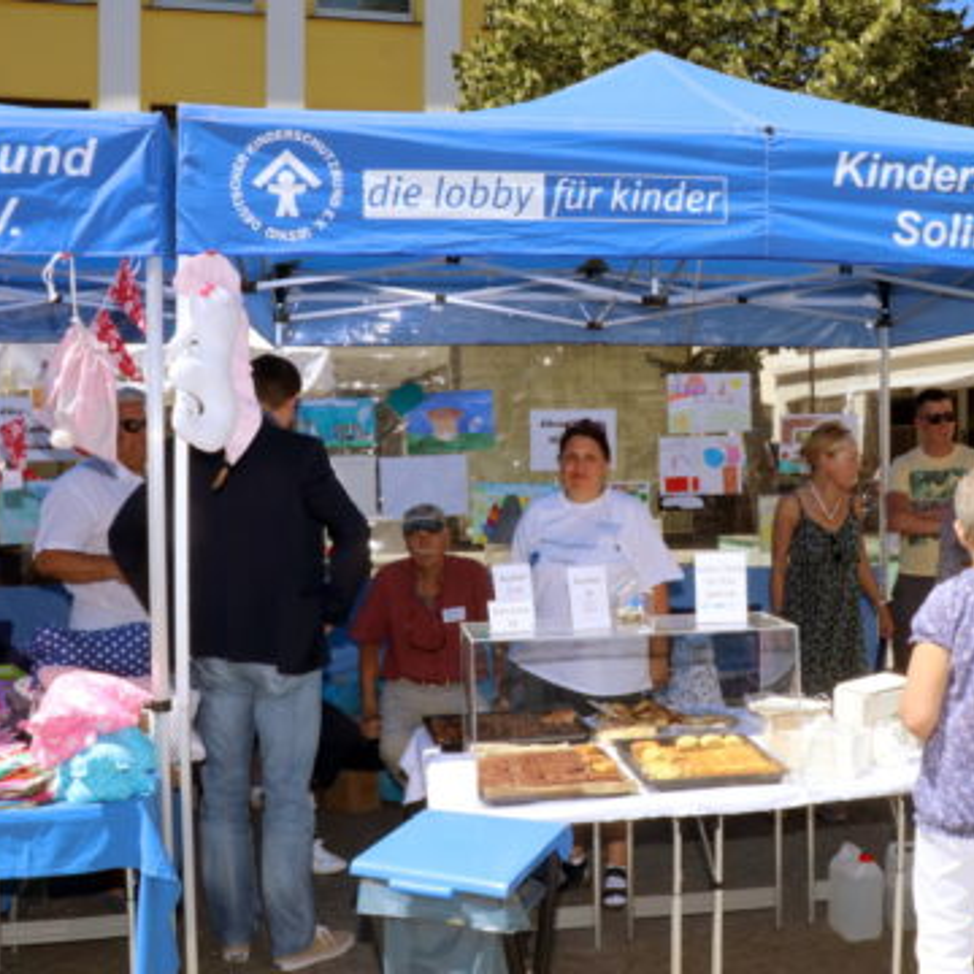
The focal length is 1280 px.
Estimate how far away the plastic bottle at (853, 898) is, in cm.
405.1
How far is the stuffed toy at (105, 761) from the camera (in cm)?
306.6
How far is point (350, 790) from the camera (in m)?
5.418
